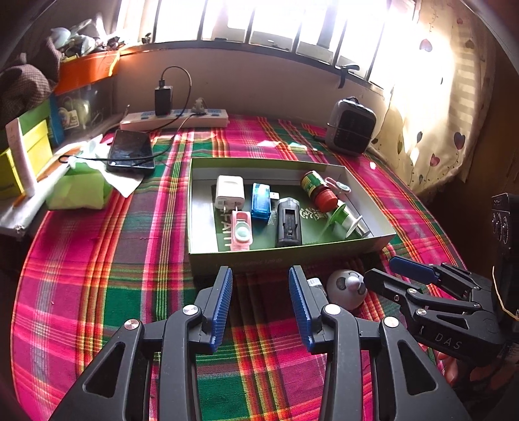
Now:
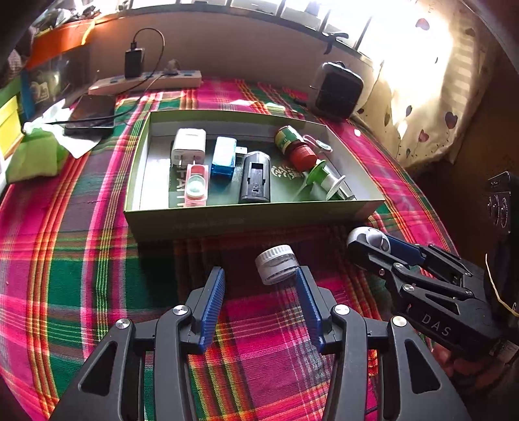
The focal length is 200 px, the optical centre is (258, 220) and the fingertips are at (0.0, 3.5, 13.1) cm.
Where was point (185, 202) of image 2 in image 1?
[232, 243]
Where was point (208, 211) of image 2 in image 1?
[254, 253]
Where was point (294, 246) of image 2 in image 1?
[322, 279]
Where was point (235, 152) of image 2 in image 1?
[269, 198]
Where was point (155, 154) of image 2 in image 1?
[199, 197]
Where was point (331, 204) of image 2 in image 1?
[350, 243]
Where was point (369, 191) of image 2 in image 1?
[383, 227]
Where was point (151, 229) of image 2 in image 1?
[208, 267]
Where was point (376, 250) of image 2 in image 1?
[391, 278]
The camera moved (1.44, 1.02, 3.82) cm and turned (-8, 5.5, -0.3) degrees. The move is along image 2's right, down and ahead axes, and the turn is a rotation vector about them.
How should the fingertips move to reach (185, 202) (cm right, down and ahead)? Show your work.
In image 1: (232, 243)
Lens distortion: too large to triangulate
Depth ≈ 13.5 cm
Right of the camera ≈ -5.2 cm
Down from the camera ≈ -1.3 cm
Offset = (right, down, depth) - fingertips = (-5.2, -1.3, 13.5) - (0.0, 3.5, 13.1) = (-5.2, -4.8, 0.4) cm
Is that point where the fingertips would close? no
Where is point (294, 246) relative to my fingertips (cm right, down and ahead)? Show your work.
In image 1: (322, 279)
Lens distortion: small
Corrected for the turn = (322, 279) rotated by (8, -5.5, 0.3) degrees = (300, 249)
Shift in x = 300 - 294 = 6 px, too small to triangulate
Depth ≈ 16.4 cm
Right of the camera = (x - centre x) * depth / focal length = (294 - 258) * 16.4 / 200 = 3.0 cm
Down from the camera = (y - centre y) * depth / focal length = (246 - 220) * 16.4 / 200 = 2.1 cm
Offset = (right, down, depth) - fingertips = (3.0, 2.1, 16.4) - (0.0, 3.5, 13.1) = (3.0, -1.4, 3.3) cm
Is that point where the fingertips would close? no
